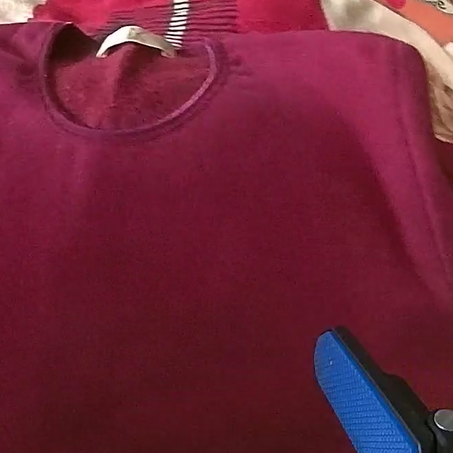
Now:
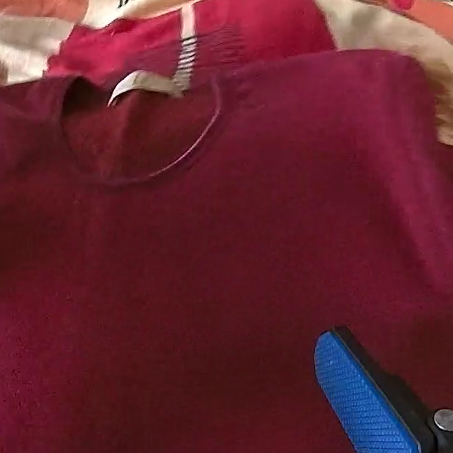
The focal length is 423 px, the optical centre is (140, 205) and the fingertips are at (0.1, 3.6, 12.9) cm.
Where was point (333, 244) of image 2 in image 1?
[324, 220]
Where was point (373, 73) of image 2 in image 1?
[373, 55]
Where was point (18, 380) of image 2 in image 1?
out of view
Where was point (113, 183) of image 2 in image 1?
[100, 133]
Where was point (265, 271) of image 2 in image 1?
[255, 240]
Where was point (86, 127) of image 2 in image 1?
[74, 75]
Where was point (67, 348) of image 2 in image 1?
[44, 302]
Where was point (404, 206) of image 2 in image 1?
[396, 193]
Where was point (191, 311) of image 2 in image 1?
[177, 274]
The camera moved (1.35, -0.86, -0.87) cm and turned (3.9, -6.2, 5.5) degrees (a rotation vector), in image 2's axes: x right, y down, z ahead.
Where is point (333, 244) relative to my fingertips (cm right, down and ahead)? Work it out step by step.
Match in image 1: (324, 220)
Lens distortion: noticeable, but triangulation still works here
With the camera's turn undone = (324, 220) rotated by (-3.9, 6.2, -5.5) degrees = (384, 229)
Shift in x = 384 - 333 = 51 px
Pixels from centre = 384 - 140 = 244 px
Depth = (focal length × move right - pixels from centre × move ahead) / shift = (423 × 1.35 - 244 × (-0.87)) / 51 = (571.05 - (-212.28)) / 51 = 783.33 / 51 = 15.4 cm
Right of the camera ≈ 7.6 cm
Down from the camera ≈ 1.5 cm
From the fingertips = (right, down, depth) - fingertips = (7.6, 1.5, 15.4) - (0.1, 3.6, 12.9) = (7.5, -2.1, 2.5) cm
Between the fingers? no
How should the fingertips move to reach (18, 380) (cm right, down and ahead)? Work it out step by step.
Match in image 1: out of view, so can't triangulate
Depth ≈ 15.8 cm
Right of the camera ≈ -5.0 cm
Down from the camera ≈ 7.2 cm
From the fingertips = (right, down, depth) - fingertips = (-5.0, 7.2, 15.8) - (0.1, 3.6, 12.9) = (-5.1, 3.6, 2.9) cm
Between the fingers? no
